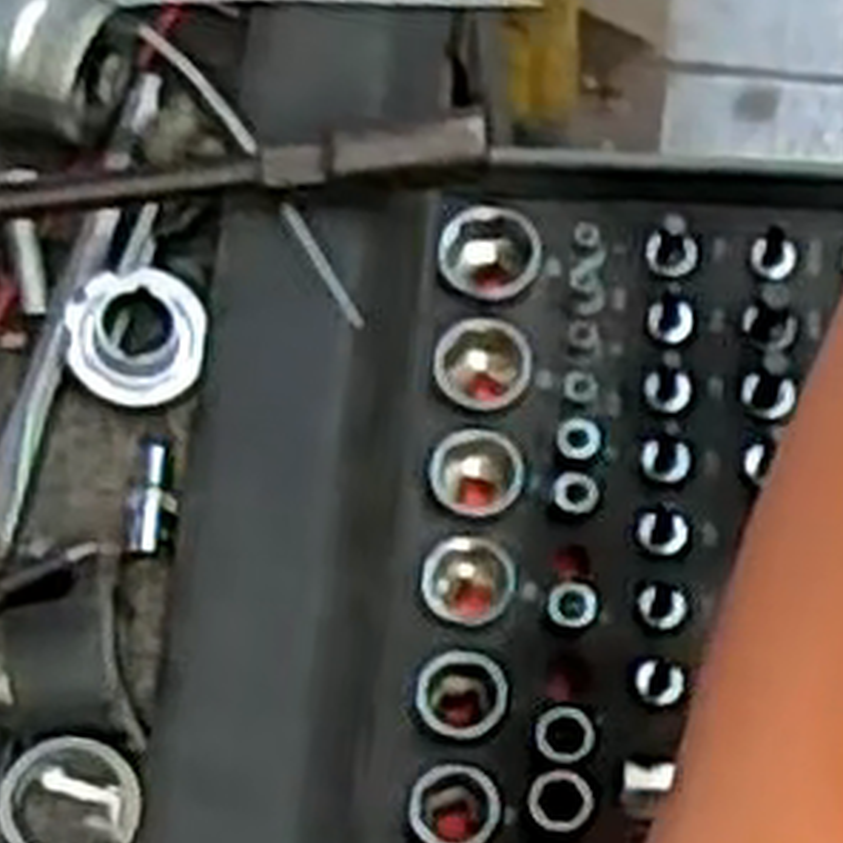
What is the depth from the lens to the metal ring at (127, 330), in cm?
47.0
